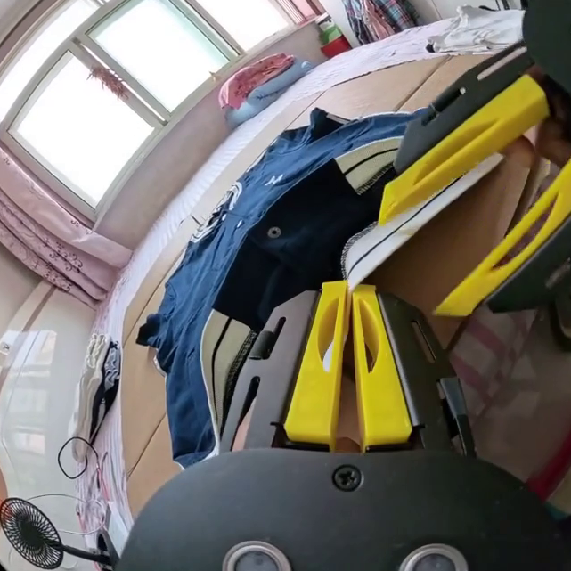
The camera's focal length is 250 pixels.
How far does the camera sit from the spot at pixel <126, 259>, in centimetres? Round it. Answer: 246 centimetres.
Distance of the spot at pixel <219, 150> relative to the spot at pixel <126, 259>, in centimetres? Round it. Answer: 148 centimetres.
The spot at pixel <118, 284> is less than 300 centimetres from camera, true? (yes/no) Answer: Yes.
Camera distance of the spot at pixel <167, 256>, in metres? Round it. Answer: 1.16 metres.
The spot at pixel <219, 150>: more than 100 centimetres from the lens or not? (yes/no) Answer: Yes.
